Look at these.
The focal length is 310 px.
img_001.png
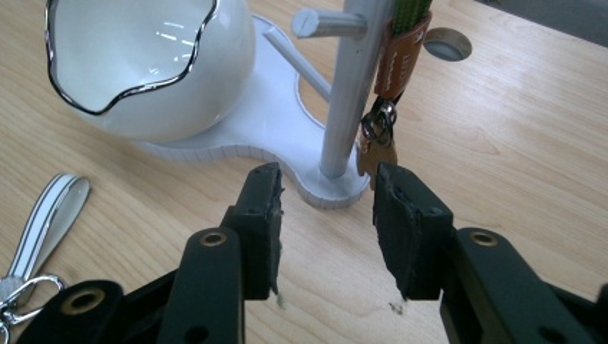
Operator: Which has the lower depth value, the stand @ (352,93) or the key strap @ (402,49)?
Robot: the key strap
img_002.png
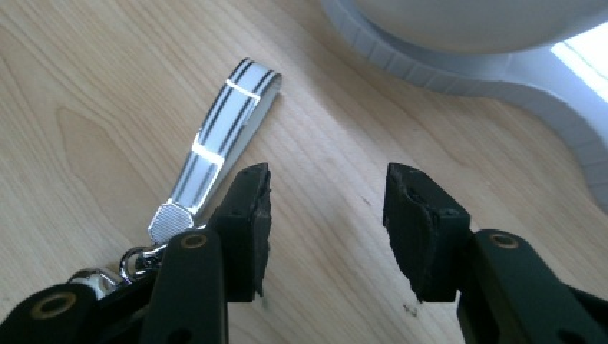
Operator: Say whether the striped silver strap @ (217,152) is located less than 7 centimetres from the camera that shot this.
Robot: no
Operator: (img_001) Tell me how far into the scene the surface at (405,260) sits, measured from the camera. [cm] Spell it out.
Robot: eight centimetres
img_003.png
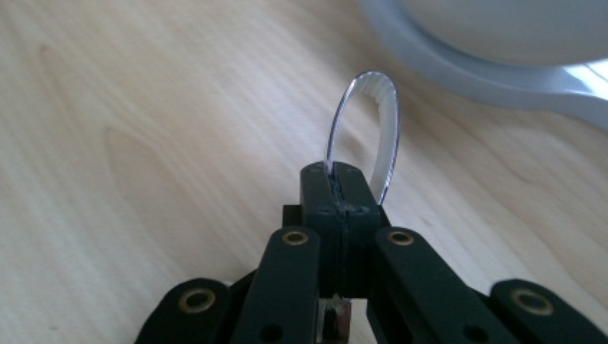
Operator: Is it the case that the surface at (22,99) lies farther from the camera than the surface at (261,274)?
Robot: yes
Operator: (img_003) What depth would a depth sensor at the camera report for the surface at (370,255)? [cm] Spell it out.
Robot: eight centimetres
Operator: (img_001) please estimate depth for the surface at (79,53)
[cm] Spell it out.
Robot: twenty-two centimetres
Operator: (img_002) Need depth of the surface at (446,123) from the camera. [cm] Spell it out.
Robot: fifteen centimetres
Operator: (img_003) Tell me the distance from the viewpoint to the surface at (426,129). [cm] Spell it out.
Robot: fifteen centimetres
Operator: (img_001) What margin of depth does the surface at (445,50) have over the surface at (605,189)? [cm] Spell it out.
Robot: eight centimetres
